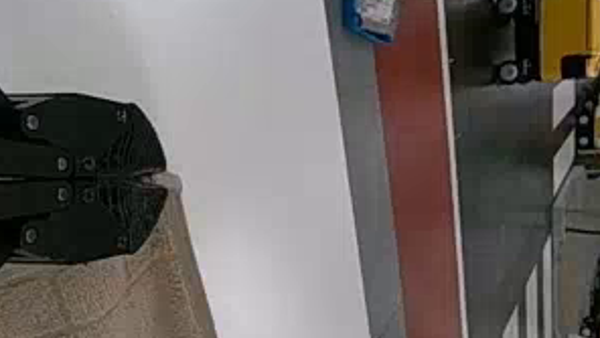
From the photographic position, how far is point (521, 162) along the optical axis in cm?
456.2

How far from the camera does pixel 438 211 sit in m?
2.781

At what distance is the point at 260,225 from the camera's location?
1.250ft

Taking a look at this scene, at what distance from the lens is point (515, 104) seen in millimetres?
4285

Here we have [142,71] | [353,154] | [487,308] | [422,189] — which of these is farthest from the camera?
[487,308]

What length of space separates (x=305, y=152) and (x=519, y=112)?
15.053 feet

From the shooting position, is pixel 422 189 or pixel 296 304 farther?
pixel 422 189

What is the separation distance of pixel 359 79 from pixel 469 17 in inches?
64.46

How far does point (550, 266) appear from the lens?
5.913 m

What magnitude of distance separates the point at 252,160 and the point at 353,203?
1632mm

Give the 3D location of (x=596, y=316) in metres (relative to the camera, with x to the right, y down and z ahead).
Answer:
(6.275, 3.128, 8.946)

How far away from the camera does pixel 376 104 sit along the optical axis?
211.3 cm

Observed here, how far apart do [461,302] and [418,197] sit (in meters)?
1.151

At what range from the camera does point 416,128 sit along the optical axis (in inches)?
98.15

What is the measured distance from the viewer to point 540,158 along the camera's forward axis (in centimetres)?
531.1

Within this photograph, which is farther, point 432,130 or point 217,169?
point 432,130

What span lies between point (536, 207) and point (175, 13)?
5.718 metres

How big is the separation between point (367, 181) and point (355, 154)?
0.166 metres

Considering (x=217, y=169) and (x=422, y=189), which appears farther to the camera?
(x=422, y=189)

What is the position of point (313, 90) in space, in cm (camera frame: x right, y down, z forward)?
(1.3, -7.6, 42.7)

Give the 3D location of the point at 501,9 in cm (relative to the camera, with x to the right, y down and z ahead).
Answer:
(162.1, -128.7, 348.7)

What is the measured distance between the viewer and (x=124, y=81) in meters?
0.290

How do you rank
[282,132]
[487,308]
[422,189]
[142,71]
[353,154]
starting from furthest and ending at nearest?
[487,308], [422,189], [353,154], [282,132], [142,71]
